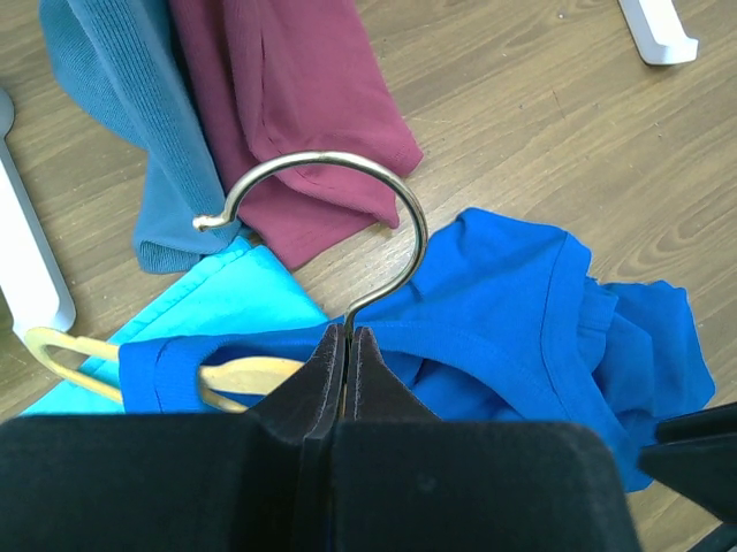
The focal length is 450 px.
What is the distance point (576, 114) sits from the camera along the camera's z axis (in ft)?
1.240

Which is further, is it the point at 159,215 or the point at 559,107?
the point at 559,107

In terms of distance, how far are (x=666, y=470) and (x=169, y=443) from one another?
254 millimetres

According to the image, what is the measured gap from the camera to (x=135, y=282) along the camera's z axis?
32.0cm

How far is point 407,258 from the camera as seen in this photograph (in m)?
0.342

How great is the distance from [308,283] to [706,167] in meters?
0.350

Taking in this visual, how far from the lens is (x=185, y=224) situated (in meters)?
0.300

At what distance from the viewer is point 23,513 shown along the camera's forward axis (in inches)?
1.17

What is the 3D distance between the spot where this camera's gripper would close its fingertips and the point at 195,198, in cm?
14.4

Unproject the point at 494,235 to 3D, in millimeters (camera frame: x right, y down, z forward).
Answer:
(89, -33, 325)

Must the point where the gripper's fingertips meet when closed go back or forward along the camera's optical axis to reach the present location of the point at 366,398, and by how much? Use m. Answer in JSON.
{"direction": "back", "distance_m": 0.062}

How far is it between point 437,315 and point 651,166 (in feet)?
0.799

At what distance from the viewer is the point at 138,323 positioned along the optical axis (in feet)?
0.957

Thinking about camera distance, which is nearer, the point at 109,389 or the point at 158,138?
the point at 158,138

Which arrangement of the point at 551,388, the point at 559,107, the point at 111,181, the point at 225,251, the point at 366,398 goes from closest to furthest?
the point at 366,398
the point at 551,388
the point at 225,251
the point at 111,181
the point at 559,107

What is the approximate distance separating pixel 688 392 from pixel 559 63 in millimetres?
283

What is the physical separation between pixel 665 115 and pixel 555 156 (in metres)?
0.112

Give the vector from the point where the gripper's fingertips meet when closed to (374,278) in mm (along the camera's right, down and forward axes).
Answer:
(9, -21, 187)

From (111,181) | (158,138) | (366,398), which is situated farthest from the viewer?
(111,181)

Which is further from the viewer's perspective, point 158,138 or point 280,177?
point 280,177

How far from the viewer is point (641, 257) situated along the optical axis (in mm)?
359

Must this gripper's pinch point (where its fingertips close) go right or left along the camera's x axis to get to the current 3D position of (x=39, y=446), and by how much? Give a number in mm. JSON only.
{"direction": "left", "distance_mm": 18}

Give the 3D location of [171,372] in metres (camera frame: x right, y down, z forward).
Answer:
(-0.092, 0.041, 0.205)

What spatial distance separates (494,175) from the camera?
1.183 feet

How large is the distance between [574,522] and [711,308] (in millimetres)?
417

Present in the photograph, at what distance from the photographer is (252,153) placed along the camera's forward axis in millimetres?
265

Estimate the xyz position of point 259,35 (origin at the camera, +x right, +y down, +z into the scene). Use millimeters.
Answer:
(-53, -117, 212)
